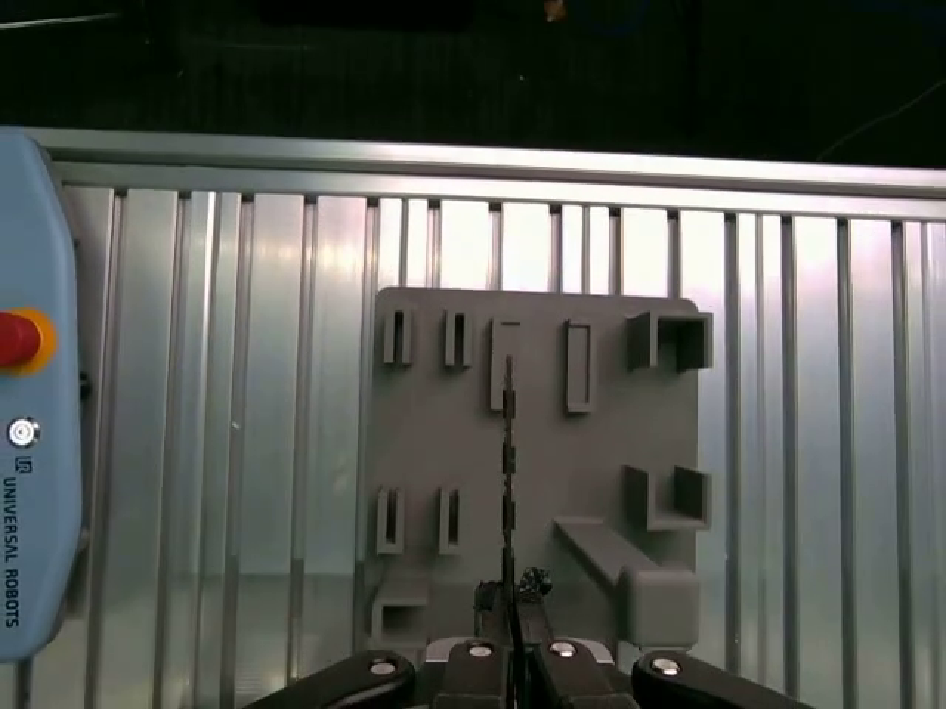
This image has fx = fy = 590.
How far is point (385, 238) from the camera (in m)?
0.374
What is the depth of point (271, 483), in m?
0.362
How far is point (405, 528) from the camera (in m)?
0.360
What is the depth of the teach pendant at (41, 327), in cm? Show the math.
True size ≈ 27.7 cm
Edge pixels: (41, 149), (41, 649)
Apparent size = 649 - 149 = 500 px
Distance = focal length × true size / apparent size = 590 × 27.7 / 500 = 32.7 cm
